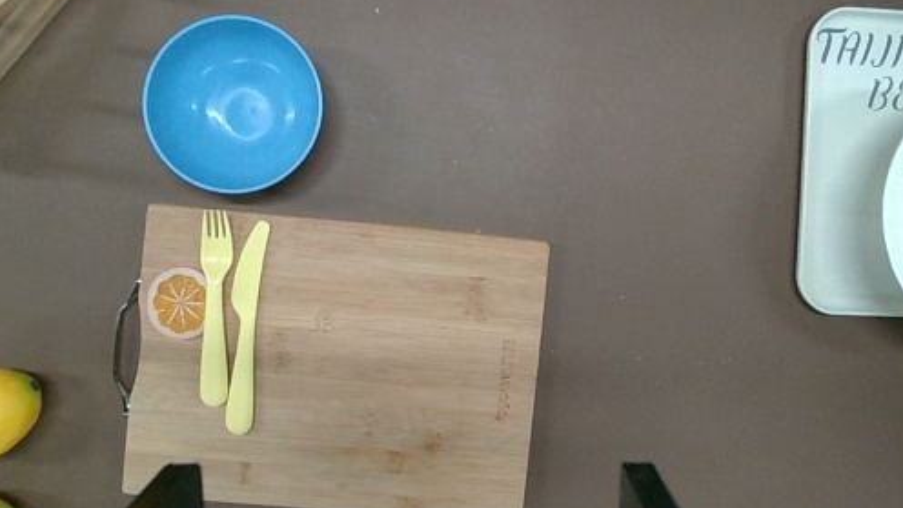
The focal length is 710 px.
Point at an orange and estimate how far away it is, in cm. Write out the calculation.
Pixel: (173, 304)
Edges: (175, 268), (175, 337)
Size in pixels = 337 - 268 = 69 px
True size ≈ 5.6 cm
Distance = focal length · true size / size in pixels = 710 · 5.6 / 69 = 57.6 cm
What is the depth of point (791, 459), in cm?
61.1
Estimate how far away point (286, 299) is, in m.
0.575
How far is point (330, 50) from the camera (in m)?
0.589
